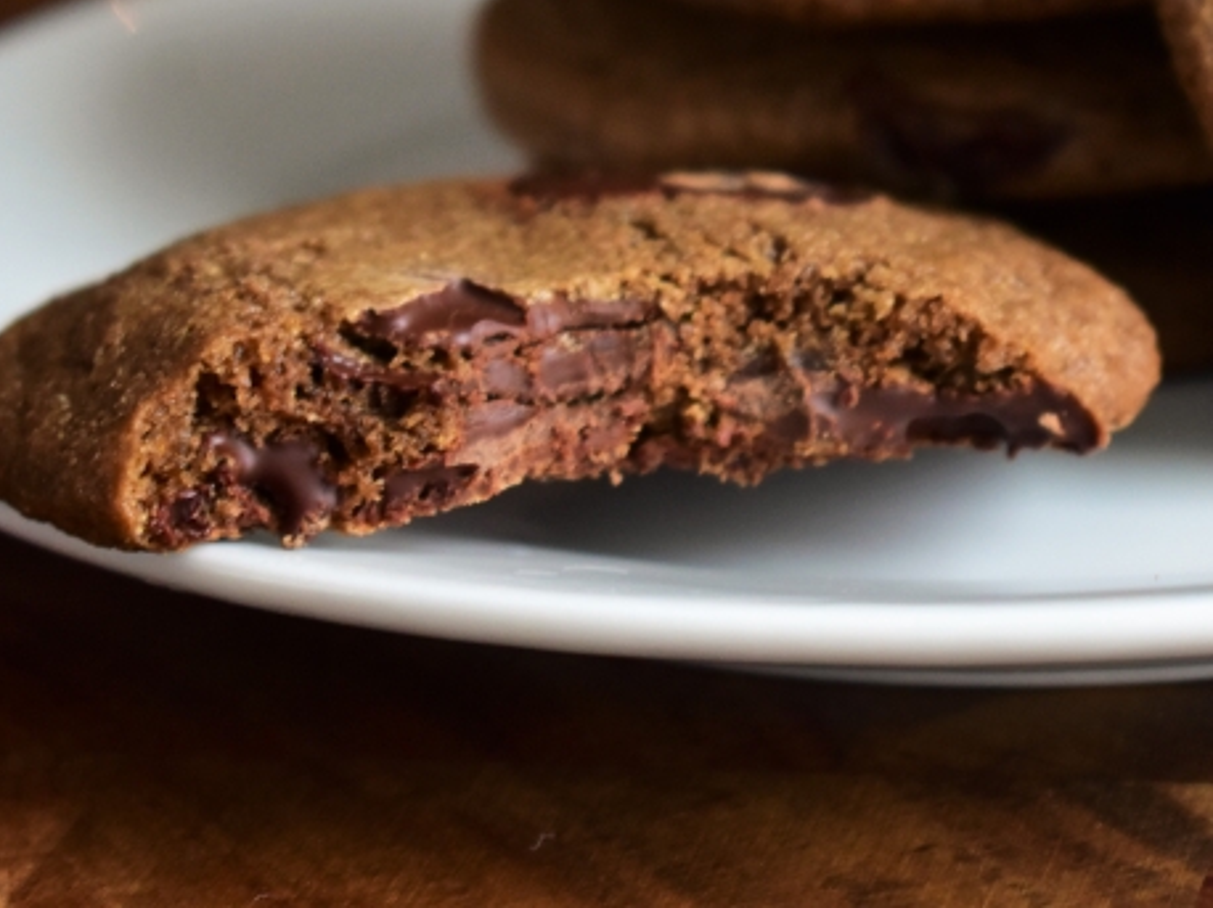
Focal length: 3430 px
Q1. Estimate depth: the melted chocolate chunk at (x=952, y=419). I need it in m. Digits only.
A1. 0.213

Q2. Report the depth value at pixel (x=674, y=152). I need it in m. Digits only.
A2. 0.256

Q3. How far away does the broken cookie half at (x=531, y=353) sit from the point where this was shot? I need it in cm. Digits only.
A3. 21.1

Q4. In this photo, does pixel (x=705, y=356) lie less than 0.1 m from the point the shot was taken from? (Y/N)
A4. N

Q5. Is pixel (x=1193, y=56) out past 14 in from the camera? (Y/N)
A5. N

